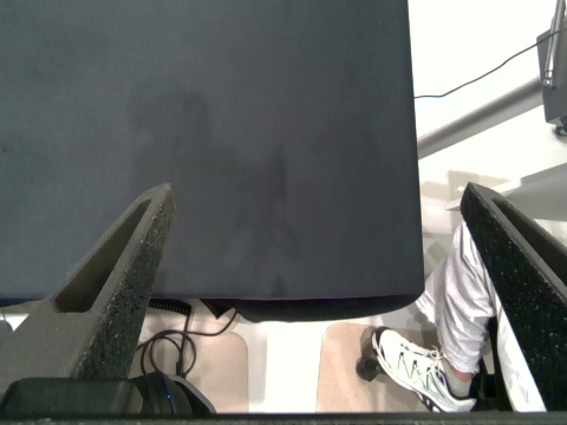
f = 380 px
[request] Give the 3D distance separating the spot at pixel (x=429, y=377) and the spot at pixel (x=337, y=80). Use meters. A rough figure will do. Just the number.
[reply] 0.82
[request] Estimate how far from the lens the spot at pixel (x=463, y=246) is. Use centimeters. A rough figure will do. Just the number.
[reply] 81
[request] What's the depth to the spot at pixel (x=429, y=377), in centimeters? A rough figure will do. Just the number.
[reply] 92
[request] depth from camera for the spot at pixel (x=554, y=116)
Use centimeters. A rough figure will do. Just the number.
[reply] 61
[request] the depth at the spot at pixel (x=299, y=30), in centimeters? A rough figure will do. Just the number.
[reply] 37
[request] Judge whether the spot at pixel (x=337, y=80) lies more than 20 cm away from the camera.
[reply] Yes
